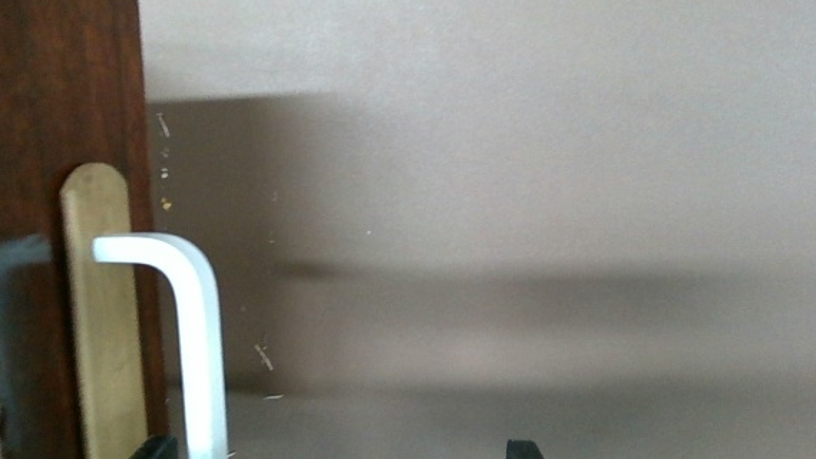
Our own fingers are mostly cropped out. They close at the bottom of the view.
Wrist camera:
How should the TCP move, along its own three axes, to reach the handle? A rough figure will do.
0.05 m left / 0.06 m up / 0.01 m back.

